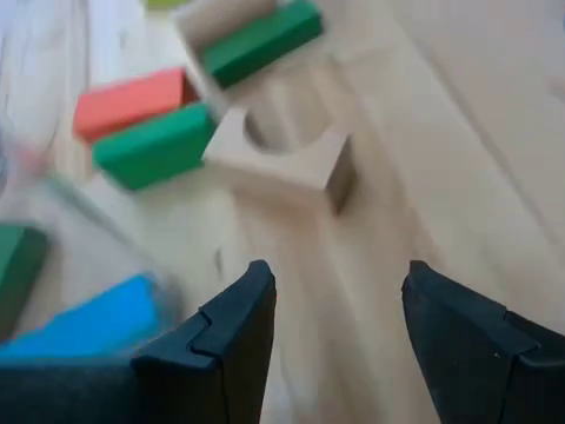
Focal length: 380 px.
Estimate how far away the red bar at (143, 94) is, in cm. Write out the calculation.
Actual size ≈ 6.5 cm
Edges: (72, 123), (186, 78)
Apparent size = √((186 - 72)² + (123 - 78)²) = 123 px
Distance = focal length · actual size / apparent size = 380 · 6.5 / 123 = 20.1 cm
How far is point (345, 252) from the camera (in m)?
0.170
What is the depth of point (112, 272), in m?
0.188
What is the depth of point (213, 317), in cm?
7.1
